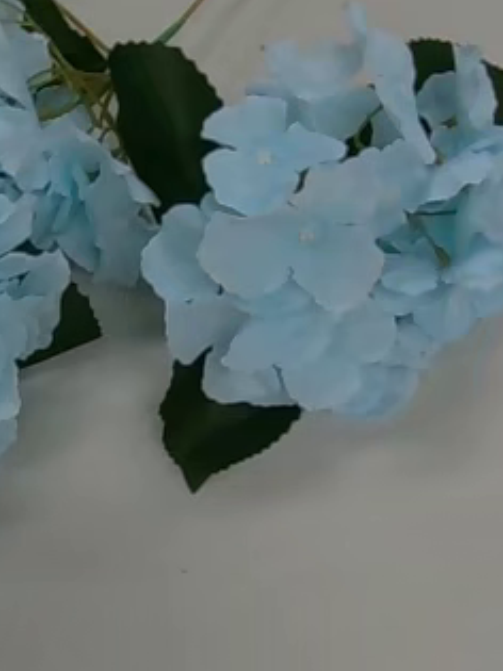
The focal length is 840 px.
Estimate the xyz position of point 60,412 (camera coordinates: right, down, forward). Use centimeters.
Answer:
(-8.4, 3.4, 36.7)

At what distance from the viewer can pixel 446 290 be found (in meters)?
0.342

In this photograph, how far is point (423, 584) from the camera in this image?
1.091ft

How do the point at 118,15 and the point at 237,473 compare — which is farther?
the point at 118,15

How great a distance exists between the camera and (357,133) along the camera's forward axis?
0.325 meters

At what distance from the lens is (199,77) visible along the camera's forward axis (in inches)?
13.89

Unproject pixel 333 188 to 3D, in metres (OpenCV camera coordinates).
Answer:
(0.028, -0.050, 0.310)

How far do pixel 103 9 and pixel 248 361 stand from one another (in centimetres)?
24.5

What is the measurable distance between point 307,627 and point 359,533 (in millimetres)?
44

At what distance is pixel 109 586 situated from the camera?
33.2cm

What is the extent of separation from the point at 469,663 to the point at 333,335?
0.139m

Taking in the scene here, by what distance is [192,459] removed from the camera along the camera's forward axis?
1.131ft

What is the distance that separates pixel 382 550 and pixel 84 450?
0.439 ft

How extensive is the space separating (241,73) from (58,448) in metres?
0.215

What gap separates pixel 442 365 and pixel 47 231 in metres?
0.178

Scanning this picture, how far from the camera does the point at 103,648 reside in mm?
321

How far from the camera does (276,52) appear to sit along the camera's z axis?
318 mm

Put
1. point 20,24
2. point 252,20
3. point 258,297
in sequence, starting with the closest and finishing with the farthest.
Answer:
point 258,297 < point 20,24 < point 252,20

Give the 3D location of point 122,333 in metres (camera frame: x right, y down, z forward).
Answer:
(-0.059, -0.001, 0.384)

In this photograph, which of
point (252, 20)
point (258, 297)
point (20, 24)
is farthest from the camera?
point (252, 20)

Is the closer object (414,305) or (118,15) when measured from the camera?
(414,305)

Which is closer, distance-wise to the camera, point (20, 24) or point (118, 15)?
point (20, 24)

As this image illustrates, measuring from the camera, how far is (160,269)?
1.056ft
